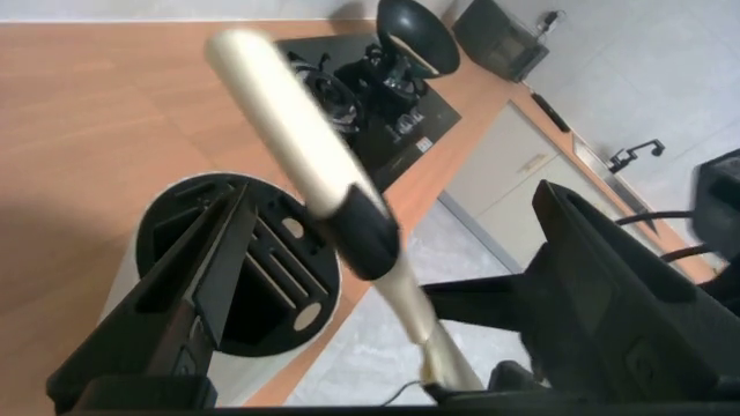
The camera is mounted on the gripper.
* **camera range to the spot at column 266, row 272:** 9.9 in
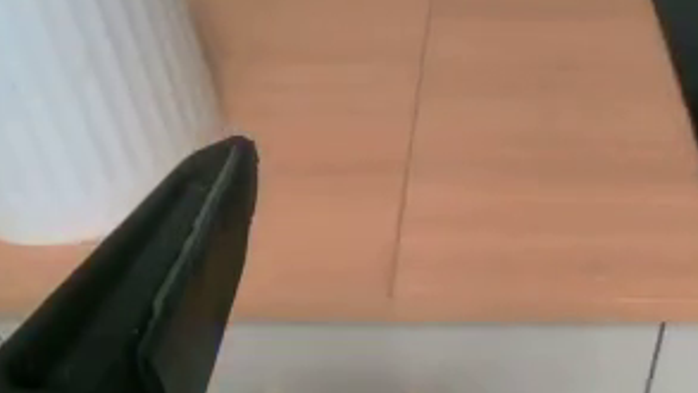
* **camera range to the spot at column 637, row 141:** 19.7 in
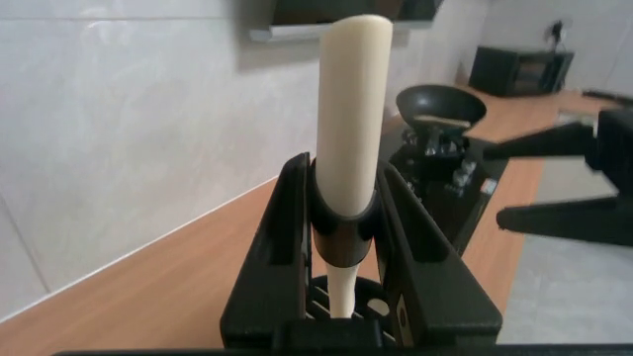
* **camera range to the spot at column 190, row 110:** 23.5 in
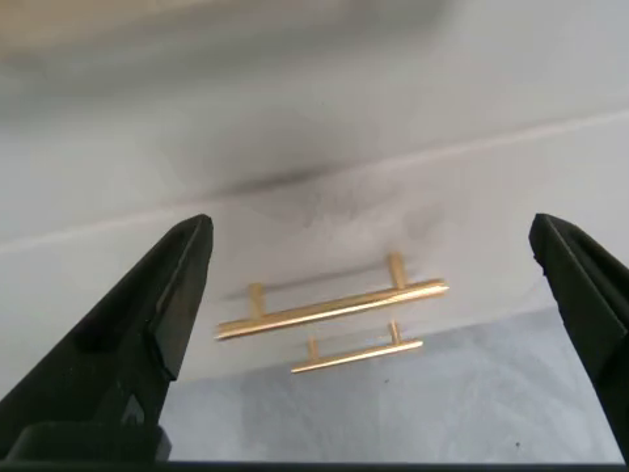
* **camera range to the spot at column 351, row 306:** 12.4 in
